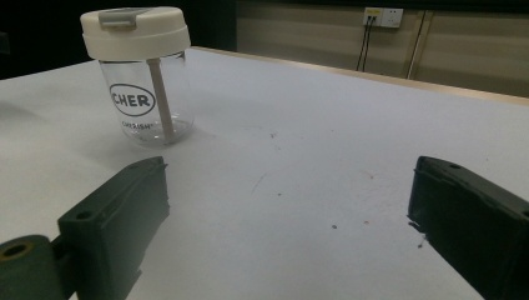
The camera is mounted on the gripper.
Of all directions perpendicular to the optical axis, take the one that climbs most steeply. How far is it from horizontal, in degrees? 57
